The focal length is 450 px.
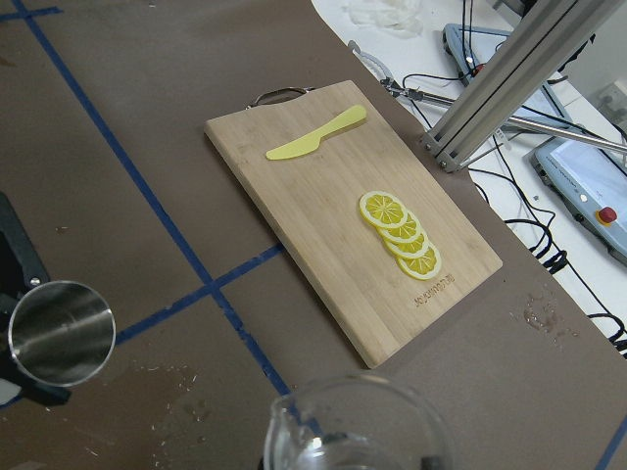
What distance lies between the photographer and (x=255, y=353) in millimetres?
425

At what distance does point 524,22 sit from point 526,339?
0.361 meters

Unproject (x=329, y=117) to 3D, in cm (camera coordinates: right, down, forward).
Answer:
(1.9, -15.2, 59.0)

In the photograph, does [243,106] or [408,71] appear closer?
[243,106]

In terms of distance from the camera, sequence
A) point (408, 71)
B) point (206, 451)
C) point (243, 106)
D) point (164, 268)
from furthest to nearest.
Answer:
point (408, 71), point (243, 106), point (164, 268), point (206, 451)

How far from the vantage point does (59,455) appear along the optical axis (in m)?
0.337

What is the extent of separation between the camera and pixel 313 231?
0.495 metres

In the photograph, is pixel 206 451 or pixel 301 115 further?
pixel 301 115

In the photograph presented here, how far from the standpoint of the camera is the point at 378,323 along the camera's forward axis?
0.465 metres

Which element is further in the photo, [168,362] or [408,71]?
[408,71]

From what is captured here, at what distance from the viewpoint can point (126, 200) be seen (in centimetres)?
45.7

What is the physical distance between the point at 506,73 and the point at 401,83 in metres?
0.387

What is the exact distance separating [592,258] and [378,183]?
0.509 metres

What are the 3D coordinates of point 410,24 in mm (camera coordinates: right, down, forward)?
(209, -453, 983)

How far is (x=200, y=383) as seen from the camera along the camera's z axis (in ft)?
1.299

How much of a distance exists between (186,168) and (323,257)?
7.07 inches

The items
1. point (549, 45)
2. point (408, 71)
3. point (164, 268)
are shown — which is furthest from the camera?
point (408, 71)

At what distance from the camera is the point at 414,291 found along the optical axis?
501 millimetres

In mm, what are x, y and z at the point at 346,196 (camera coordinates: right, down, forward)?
(37, -44, 536)

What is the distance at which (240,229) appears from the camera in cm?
48.5

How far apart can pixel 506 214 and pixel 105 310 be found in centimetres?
72.4

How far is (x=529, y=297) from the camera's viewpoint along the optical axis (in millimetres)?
580

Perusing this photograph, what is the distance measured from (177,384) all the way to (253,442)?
81mm
